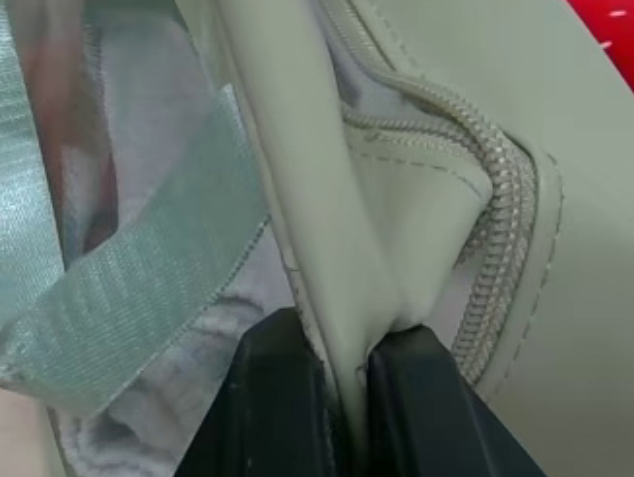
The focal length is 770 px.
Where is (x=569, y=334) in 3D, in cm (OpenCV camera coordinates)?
(3.4, 1.3, 10.5)

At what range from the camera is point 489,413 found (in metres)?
0.07

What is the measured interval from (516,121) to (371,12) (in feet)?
0.10

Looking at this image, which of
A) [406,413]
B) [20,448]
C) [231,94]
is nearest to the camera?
[406,413]

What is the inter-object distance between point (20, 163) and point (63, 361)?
0.07 meters

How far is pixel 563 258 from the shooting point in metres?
0.10

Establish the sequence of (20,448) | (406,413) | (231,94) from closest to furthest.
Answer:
(406,413) → (231,94) → (20,448)

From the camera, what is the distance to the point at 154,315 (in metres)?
0.12

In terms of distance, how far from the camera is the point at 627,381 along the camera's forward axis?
0.366 ft

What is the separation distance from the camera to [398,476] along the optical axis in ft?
0.22

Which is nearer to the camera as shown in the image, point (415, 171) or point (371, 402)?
point (371, 402)

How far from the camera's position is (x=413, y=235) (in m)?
0.09

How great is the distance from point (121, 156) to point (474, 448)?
11.4 centimetres

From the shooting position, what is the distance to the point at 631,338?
0.11 metres

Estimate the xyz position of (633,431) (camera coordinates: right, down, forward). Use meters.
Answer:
(0.047, 0.029, 0.117)

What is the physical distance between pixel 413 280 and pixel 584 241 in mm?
28

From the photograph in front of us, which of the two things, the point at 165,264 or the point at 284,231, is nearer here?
the point at 284,231

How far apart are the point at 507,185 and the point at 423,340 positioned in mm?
29

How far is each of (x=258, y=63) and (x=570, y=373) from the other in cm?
5.9

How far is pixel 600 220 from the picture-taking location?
105 mm

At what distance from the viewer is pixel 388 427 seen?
0.07 metres

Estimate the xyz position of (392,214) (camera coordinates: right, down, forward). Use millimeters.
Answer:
(9, -3, 95)

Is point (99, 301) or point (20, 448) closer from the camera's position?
point (99, 301)
